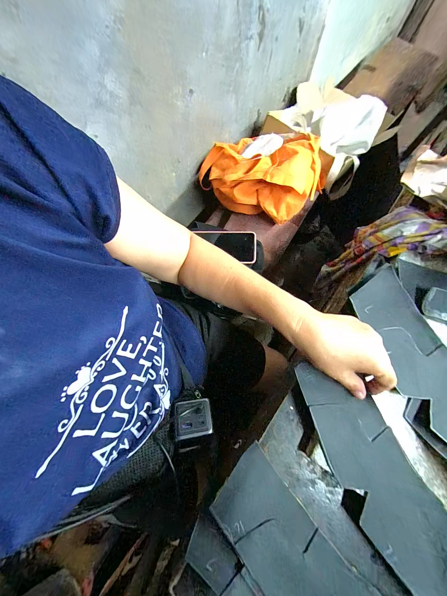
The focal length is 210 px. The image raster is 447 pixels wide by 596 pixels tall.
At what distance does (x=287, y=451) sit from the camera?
0.878ft

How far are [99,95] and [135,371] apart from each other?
0.422 metres

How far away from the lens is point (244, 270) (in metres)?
0.291

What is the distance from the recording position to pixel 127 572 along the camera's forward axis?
0.648 m

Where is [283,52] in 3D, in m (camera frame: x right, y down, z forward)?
(0.170, -0.693, 0.598)

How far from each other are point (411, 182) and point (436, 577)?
0.524 metres

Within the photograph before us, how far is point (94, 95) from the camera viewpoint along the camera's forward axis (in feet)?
1.079

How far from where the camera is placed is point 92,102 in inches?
13.14

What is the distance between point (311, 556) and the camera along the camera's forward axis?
0.227 m

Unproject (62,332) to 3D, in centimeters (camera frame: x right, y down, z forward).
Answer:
(-12.3, 2.7, 16.1)

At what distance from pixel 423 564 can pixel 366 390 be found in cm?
16.9

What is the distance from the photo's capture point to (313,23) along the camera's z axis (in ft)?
1.924

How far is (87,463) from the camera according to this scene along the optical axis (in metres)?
0.198

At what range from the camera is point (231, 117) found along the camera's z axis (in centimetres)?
59.7

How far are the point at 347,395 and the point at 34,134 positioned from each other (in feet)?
1.227

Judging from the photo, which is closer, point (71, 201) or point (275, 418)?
point (71, 201)

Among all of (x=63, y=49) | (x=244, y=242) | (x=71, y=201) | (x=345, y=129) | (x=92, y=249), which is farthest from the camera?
(x=345, y=129)

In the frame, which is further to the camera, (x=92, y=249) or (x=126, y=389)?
(x=126, y=389)

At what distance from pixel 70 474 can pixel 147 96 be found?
0.564 metres

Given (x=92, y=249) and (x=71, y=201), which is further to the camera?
(x=92, y=249)

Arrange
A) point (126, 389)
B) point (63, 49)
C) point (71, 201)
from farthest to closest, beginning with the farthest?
1. point (63, 49)
2. point (126, 389)
3. point (71, 201)

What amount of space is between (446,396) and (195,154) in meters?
0.675

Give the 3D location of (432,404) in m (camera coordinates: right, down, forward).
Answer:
(0.255, 0.129, 0.258)
